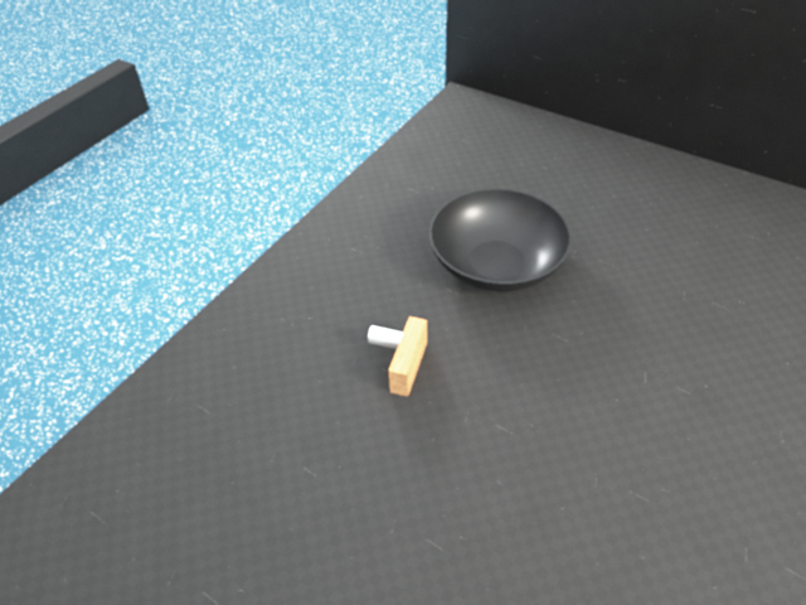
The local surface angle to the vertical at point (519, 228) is 55°.
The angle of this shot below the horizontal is 47°.
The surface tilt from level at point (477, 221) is 40°.
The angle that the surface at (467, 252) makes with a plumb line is 83°.
